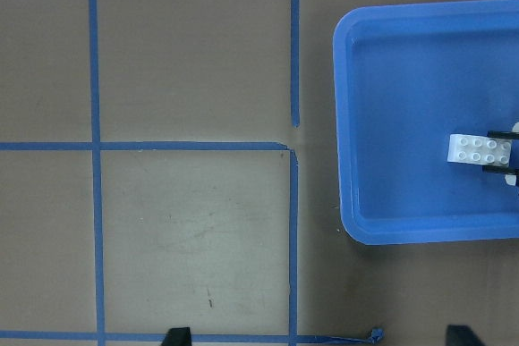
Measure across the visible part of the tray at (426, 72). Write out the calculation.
True size: about 26.5 cm
Endpoints: (451, 2), (463, 240)
Apparent size = sqrt((463 - 451)^2 + (240 - 2)^2) = 238 px
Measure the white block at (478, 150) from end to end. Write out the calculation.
True size: about 6.7 cm
Endpoints: (449, 147), (509, 154)
Apparent size = sqrt((509 - 449)^2 + (154 - 147)^2) = 60 px
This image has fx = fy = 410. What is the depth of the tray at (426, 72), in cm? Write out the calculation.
Distance = focal length * true size / apparent size = 410 * 26.5 / 238 = 45.7 cm
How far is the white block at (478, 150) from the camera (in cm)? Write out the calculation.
Distance = focal length * true size / apparent size = 410 * 6.7 / 60 = 45.8 cm
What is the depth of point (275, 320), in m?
0.518
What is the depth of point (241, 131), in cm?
50.2
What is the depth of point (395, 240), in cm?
47.3
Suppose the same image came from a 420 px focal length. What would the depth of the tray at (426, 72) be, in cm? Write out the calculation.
Distance = focal length * true size / apparent size = 420 * 26.5 / 238 = 46.8 cm
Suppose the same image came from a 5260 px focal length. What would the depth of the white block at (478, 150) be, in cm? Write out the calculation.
Distance = focal length * true size / apparent size = 5260 * 6.7 / 60 = 587.4 cm
